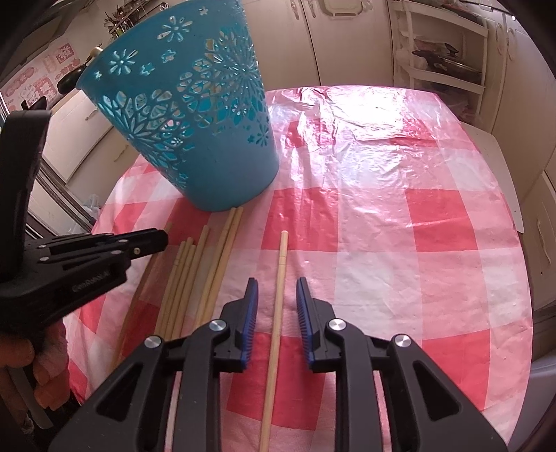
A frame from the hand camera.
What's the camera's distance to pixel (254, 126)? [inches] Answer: 5.5
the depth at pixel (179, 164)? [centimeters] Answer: 13.1
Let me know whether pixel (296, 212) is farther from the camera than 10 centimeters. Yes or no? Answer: yes
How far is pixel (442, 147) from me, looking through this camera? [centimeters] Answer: 15.9
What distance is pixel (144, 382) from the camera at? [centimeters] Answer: 4.4
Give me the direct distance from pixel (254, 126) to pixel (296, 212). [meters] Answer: 0.072
